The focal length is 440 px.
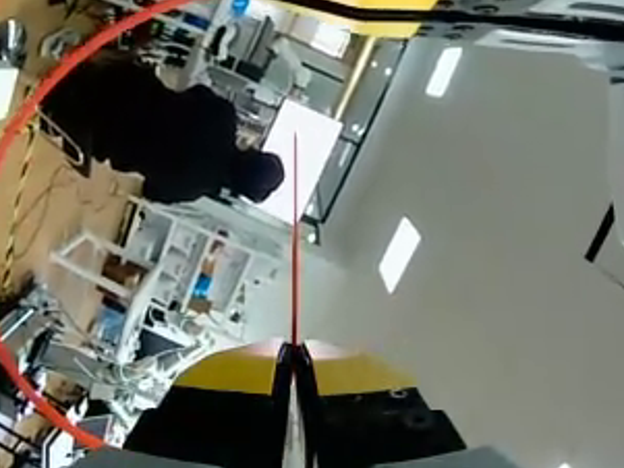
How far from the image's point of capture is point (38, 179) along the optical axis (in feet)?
7.114

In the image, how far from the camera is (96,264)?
401.5 cm

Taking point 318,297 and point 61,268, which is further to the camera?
point 318,297

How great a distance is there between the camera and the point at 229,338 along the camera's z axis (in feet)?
16.885

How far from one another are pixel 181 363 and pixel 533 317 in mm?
2084

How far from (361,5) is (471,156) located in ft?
11.368

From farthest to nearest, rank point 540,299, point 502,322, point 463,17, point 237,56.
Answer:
point 237,56, point 502,322, point 540,299, point 463,17

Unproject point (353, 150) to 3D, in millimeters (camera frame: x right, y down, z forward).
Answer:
(610, -1219, 6296)

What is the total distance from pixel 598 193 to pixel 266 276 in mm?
3713

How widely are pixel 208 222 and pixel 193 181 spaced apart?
349.0 cm

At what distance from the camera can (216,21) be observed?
166.4 centimetres

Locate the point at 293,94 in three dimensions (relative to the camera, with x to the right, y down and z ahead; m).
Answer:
(-0.133, -1.008, 3.045)

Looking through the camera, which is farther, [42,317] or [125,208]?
[125,208]

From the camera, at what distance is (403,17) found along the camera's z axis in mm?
98

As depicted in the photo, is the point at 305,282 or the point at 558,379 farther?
the point at 305,282

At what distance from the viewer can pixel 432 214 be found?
360.9cm

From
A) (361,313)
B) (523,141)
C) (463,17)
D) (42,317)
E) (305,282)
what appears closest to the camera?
(463,17)

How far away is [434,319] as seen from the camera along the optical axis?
2.886 m

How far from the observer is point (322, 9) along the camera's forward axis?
105 mm

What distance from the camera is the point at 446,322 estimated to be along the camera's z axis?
2.726 meters

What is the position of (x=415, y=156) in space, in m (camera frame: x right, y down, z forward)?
(1.106, -0.804, 4.509)

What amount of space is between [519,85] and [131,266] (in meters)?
4.131

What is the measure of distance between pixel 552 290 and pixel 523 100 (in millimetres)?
1510
